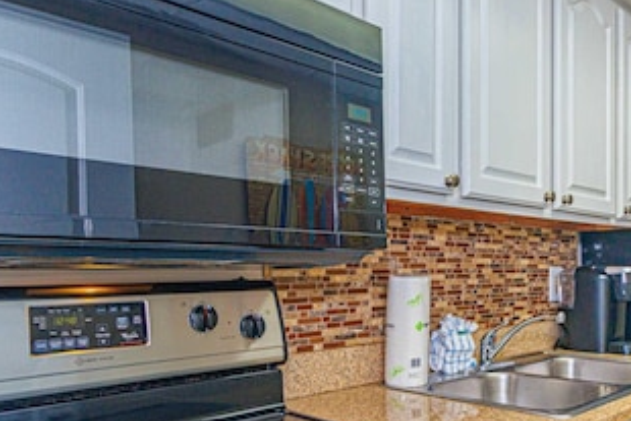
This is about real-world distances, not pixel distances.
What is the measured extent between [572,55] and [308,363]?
1187mm

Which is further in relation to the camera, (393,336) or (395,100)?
(393,336)

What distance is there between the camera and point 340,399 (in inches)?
55.2

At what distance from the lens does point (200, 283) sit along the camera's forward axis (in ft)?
3.97

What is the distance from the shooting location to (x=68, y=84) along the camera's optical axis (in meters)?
0.86

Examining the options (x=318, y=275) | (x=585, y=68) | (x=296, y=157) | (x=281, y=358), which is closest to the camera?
(x=296, y=157)

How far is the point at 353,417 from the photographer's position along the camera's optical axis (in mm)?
1228

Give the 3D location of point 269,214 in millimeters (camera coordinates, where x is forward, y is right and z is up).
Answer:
(990, -64, -9)

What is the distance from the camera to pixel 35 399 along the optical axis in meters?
1.01

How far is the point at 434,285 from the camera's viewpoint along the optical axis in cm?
177

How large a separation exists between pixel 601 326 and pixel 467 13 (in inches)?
46.3

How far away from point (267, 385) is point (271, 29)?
2.20 ft

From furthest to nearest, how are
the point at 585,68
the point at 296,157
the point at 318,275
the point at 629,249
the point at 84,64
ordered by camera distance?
the point at 629,249 > the point at 585,68 > the point at 318,275 > the point at 296,157 > the point at 84,64

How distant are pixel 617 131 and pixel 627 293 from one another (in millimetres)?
557

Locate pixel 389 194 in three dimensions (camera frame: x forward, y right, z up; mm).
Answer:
(1321, 161, 33)

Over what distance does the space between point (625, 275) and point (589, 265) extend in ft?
1.02

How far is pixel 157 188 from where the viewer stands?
0.90 metres

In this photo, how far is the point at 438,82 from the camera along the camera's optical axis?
1.40 m

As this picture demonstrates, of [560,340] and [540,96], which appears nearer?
[540,96]

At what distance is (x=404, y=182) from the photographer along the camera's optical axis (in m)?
1.32

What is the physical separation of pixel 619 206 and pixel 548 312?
47cm

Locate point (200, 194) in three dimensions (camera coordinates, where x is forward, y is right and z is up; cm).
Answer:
(93, -15, 2)

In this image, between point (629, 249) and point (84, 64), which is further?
point (629, 249)
